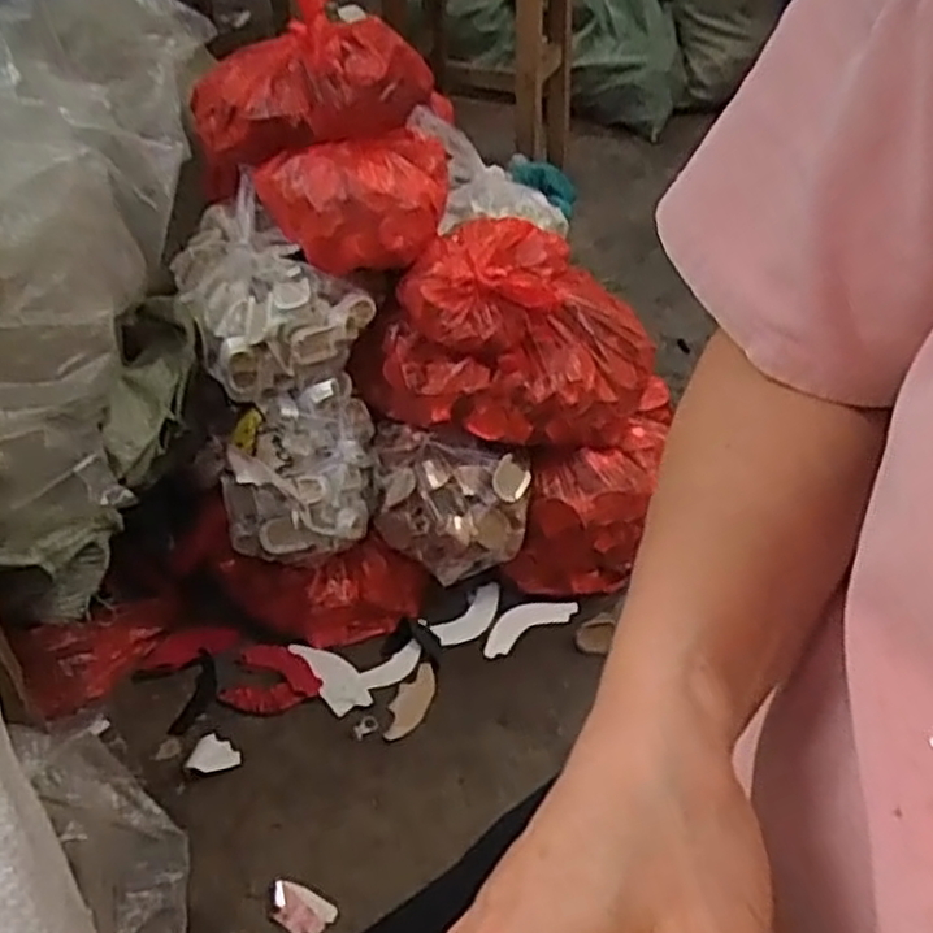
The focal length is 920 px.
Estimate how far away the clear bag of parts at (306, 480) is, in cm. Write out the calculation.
Opposite edges: (306, 387), (306, 562)
True size: about 20.3 cm
Size in pixels = 562 - 387 = 175 px
Distance from the camera = focal length * true size / size in pixels = 920 * 20.3 / 175 = 106.7 cm
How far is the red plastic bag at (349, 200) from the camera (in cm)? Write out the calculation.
Opposite edges: (254, 188), (448, 188)
True size: about 22.0 cm
Size in pixels = 448 - 254 = 194 px
Distance from the camera = focal length * true size / size in pixels = 920 * 22.0 / 194 = 104.3 cm
